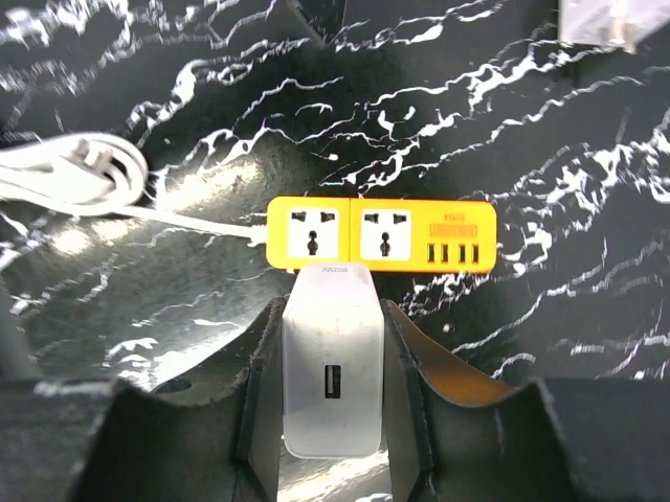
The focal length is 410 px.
Advising a photographer using on-camera flash on two matching objects: which risks being overexposed, the white charger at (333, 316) or the power strip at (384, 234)? Answer: the white charger
Dragging both straight at the camera, does the power strip reach it after the white charger? Answer: yes
